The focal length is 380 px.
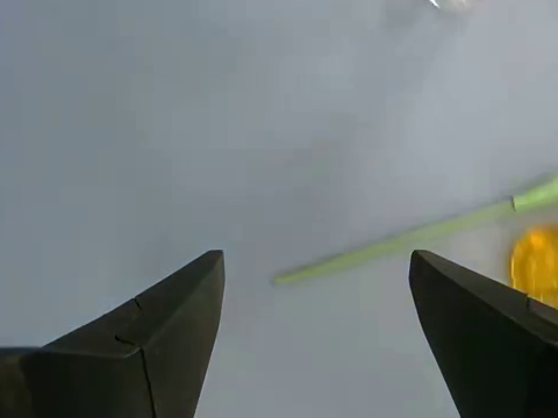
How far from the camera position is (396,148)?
26.4 cm

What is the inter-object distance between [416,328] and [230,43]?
23.2 cm

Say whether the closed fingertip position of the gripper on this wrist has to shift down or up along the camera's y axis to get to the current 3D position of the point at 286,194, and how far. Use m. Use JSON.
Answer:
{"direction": "up", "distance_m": 0.027}

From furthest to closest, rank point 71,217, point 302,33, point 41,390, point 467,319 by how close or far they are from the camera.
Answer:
point 302,33 > point 71,217 > point 467,319 > point 41,390

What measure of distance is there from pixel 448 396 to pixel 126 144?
275mm

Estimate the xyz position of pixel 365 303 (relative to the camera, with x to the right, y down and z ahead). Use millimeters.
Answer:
(59, 64, 254)

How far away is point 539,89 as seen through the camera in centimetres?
28.5

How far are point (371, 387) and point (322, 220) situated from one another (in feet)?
0.386

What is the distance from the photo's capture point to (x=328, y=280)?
25.1cm

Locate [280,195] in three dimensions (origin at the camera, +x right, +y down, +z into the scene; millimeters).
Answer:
(1, -9, 249)

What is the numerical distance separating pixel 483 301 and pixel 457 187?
0.218 meters

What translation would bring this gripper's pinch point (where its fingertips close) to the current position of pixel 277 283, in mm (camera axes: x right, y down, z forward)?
(-15, 31, 137)

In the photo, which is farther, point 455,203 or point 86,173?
point 455,203

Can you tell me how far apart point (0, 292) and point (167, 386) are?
21.0 cm

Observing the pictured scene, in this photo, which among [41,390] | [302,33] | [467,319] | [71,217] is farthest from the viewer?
[302,33]

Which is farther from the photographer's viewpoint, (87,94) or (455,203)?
(455,203)

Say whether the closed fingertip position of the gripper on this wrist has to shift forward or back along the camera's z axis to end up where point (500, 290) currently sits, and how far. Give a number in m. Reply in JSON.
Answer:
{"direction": "back", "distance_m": 0.032}

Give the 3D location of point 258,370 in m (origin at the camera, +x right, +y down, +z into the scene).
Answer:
(-0.013, 0.103, 0.241)

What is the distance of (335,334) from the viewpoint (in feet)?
0.820

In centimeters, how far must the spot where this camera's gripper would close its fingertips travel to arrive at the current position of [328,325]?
15.4

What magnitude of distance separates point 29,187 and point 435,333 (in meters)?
0.234

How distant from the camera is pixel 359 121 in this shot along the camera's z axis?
261 mm

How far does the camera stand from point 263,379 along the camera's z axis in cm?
24.2

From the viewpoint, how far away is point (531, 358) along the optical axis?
2.43 inches

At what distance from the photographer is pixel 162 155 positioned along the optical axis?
23.9 centimetres

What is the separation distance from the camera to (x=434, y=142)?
26.9 centimetres

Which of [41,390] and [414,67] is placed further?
[414,67]
